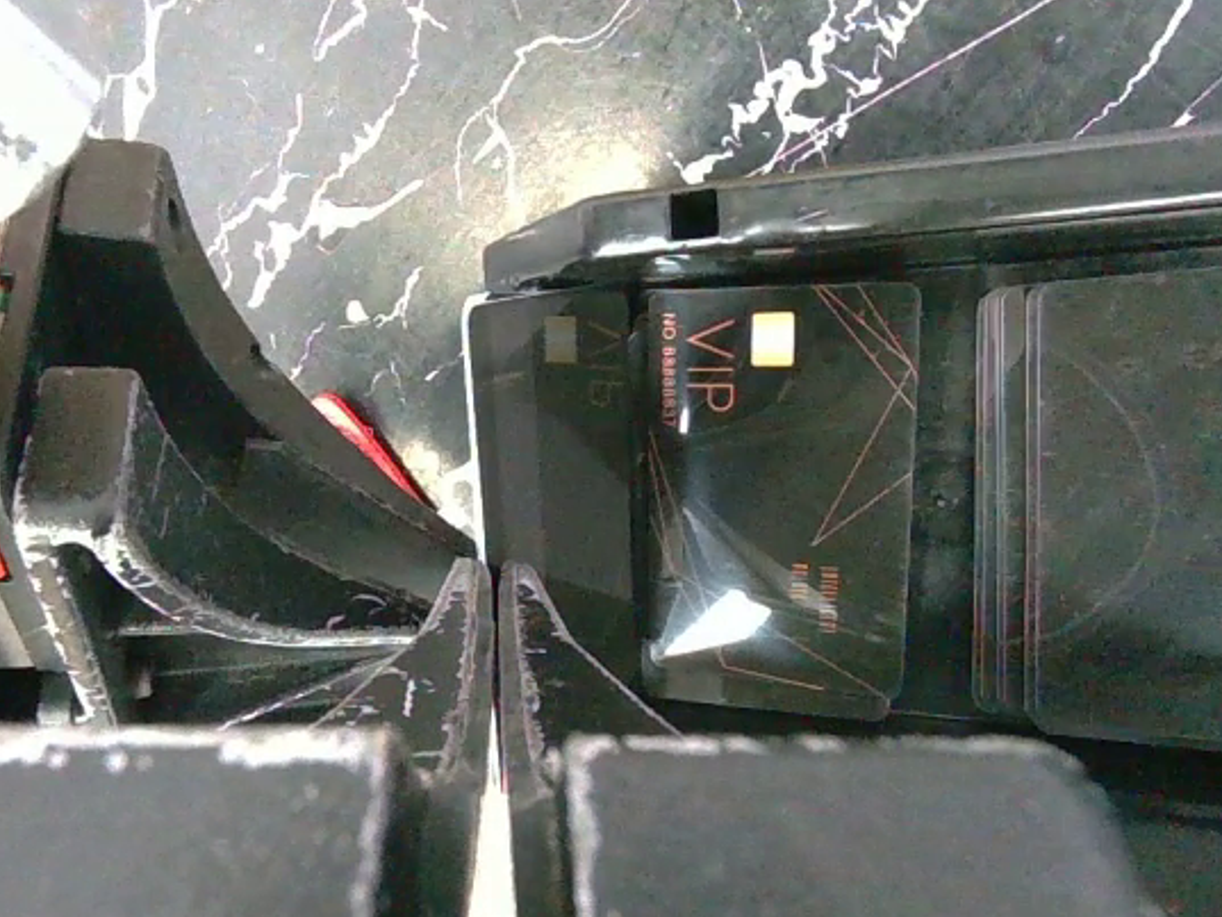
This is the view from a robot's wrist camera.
| object width the dark VIP card at (x=781, y=387) (centimeters) | 5.3 |
| the dark VIP card at (x=781, y=387) tip-to-tip length (centimeters) | 9.1 |
